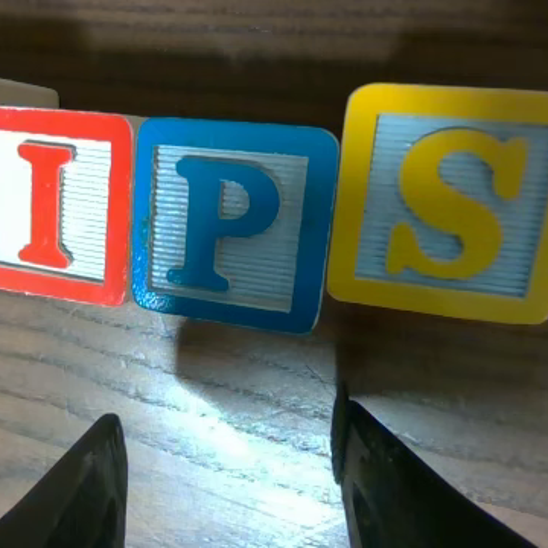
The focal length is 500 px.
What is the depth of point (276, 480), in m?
0.115
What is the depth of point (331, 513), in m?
0.114
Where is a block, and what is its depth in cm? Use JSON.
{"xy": [465, 159], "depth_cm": 6.3}
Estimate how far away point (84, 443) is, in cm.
8.0
